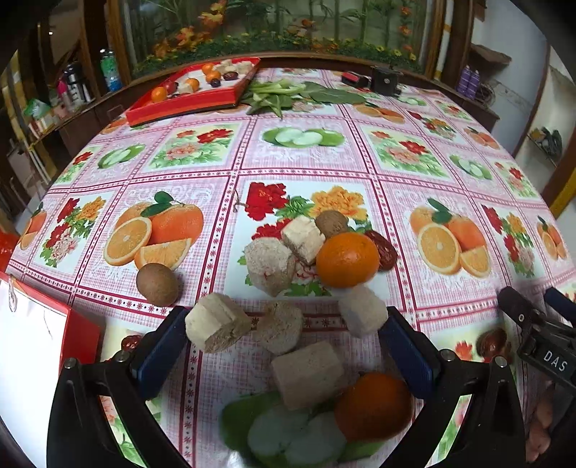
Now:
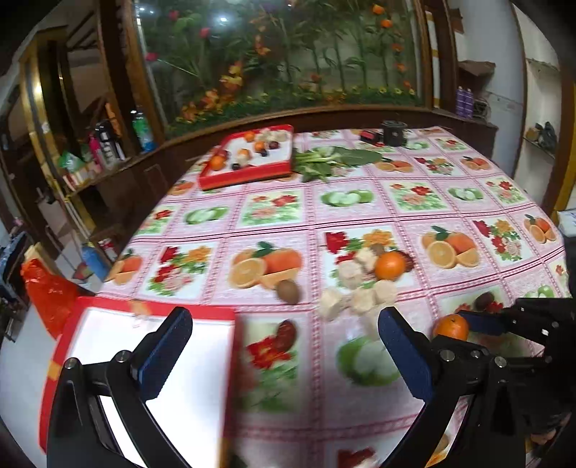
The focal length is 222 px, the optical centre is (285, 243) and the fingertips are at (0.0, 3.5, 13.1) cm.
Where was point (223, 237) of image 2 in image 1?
[122, 185]
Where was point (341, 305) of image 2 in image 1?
[234, 331]
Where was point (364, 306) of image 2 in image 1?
[277, 340]
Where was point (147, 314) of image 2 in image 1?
[30, 292]
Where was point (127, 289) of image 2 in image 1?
[26, 255]
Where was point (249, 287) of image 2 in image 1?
[122, 264]
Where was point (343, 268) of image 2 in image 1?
[256, 254]
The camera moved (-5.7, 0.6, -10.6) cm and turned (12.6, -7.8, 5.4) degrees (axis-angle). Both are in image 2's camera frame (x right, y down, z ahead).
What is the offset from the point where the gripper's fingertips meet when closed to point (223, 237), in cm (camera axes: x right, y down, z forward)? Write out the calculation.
In image 1: (122, 185)
Lens distortion: too large to triangulate
Depth ≈ 31.6 cm
Right of the camera ≈ -9.1 cm
Down from the camera ≈ -0.9 cm
From the fingertips = (right, down, depth) − fingertips = (-9.1, -0.9, 31.6) − (0.0, 3.5, 13.1) = (-9.1, -4.4, 18.5) cm
Would closing now pinch that exact spot? no
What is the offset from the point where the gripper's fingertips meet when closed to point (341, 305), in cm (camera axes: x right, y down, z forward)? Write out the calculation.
In image 1: (234, 331)
Lens distortion: small
Corrected for the turn = (234, 331) rotated by (-12.6, 7.8, -5.4) degrees = (273, 395)
Shift in y = 395 − 305 = 90 px
Pixels from centre = 395 − 243 = 152 px
Depth = (focal length × move down − pixels from centre × move ahead) / shift = (222 × 0.6 − 152 × (-10.6)) / 90 = (133.2 − (-1611.2)) / 90 = 1744.4 / 90 = 19.4 cm
Right of the camera ≈ 5.2 cm
Down from the camera ≈ 5.6 cm
From the fingertips = (right, down, depth) − fingertips = (5.2, 5.6, 19.4) − (0.0, 3.5, 13.1) = (5.2, 2.1, 6.3) cm
Would closing now pinch that exact spot? no
